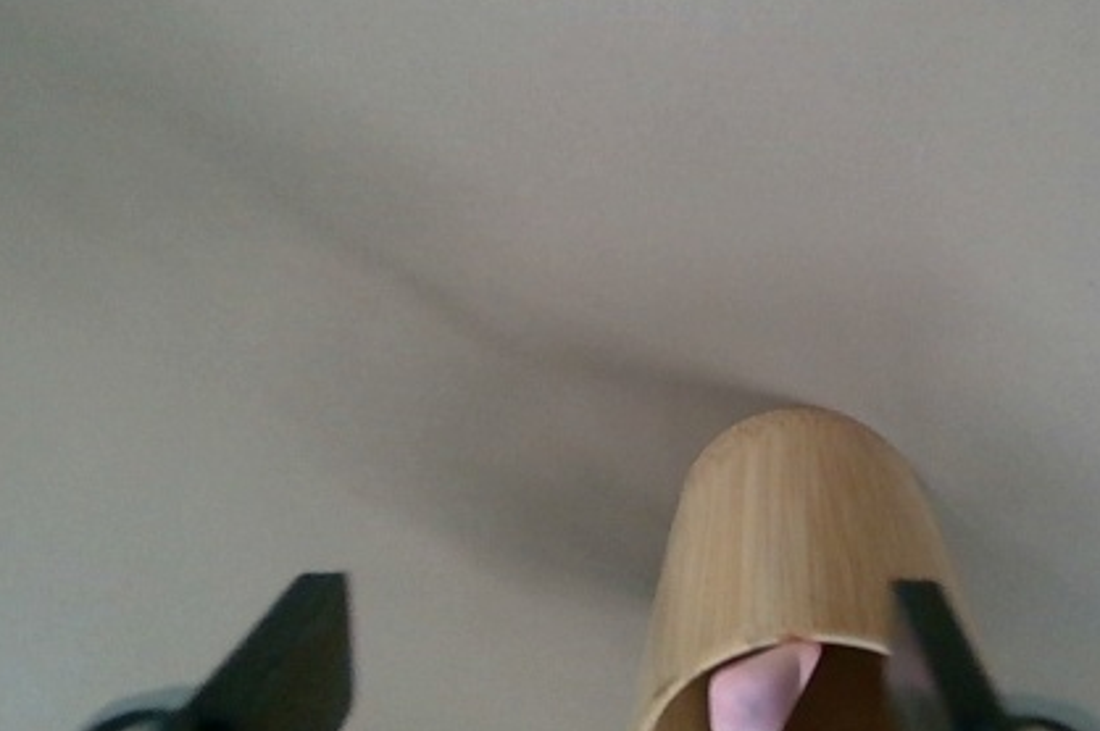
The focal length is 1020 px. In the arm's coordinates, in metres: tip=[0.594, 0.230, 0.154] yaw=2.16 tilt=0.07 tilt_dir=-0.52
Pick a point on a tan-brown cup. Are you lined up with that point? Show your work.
Tan-brown cup: at (798, 524)
Where the gripper would land: (685, 362)
Error right in the image ~ 0.030 m
Error up in the image ~ -0.019 m
Image right, in the arm's axes = (cos(yaw), sin(yaw)) = (cos(2.16), sin(2.16)) = (-0.556, 0.831)
Image up, in the arm's axes = (-sin(yaw), cos(yaw)) = (-0.831, -0.556)
Move = error right * image right + error up * image up = 0.030 * (-0.556, 0.831) + (-0.019) * (-0.831, -0.556) = (-0.001, 0.035) m
New position = tip + move = (0.594, 0.230) + (-0.001, 0.035) = (0.593, 0.265) m
Distance to move = sqrt((-0.001)**2 + 0.035**2) = 0.035 m
Lined up (within 0.02 m)? 0.035 >= 0.02, so no
